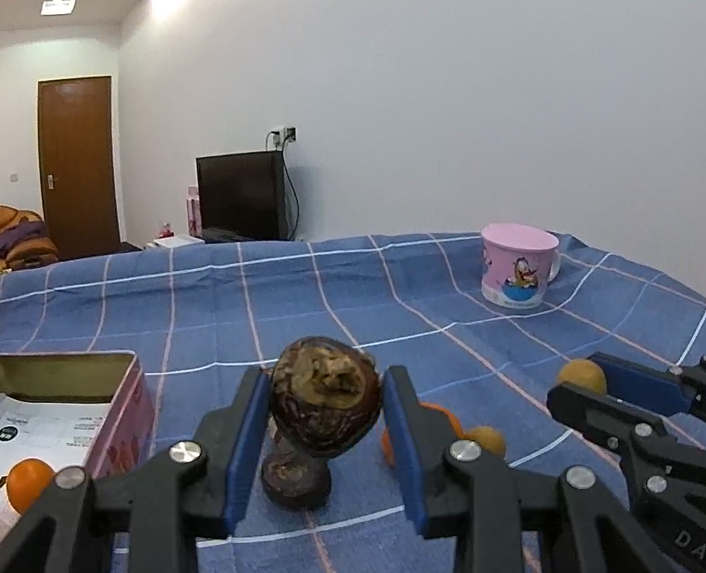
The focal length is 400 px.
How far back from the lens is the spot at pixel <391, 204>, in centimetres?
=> 144
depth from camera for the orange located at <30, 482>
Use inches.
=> 5
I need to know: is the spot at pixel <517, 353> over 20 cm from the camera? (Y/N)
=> Y
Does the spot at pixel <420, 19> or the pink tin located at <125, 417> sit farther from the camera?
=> spot at pixel <420, 19>
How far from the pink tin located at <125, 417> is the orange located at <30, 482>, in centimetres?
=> 7
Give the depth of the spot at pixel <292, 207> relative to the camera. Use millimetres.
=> 1808
